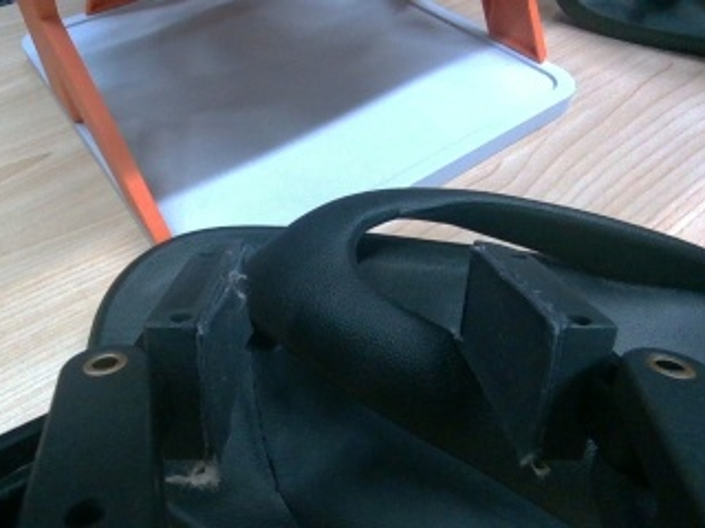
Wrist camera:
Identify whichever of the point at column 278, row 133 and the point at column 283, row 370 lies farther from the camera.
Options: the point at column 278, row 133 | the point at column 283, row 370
the point at column 278, row 133
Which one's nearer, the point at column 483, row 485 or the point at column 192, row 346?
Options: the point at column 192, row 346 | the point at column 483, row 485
the point at column 192, row 346
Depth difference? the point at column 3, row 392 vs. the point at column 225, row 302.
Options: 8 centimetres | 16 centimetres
8 centimetres
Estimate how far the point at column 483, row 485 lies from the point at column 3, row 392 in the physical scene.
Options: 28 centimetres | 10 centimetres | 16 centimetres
16 centimetres
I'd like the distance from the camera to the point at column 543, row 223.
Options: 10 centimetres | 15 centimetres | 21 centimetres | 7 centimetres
15 centimetres
